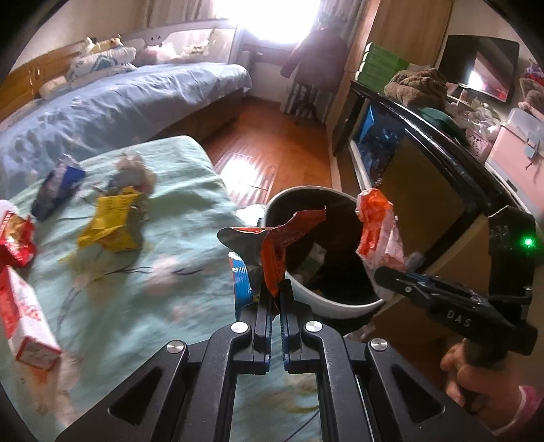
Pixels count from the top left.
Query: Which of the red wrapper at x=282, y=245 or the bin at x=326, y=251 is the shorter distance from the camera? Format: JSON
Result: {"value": "red wrapper"}
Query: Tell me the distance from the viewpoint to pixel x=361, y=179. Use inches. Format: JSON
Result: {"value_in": 30.5}
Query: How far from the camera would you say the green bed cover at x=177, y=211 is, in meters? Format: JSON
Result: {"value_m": 0.205}
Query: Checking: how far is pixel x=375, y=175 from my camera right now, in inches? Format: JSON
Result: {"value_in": 26.9}
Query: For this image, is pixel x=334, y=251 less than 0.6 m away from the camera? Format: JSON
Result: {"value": true}
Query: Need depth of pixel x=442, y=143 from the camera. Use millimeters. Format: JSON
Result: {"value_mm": 297}
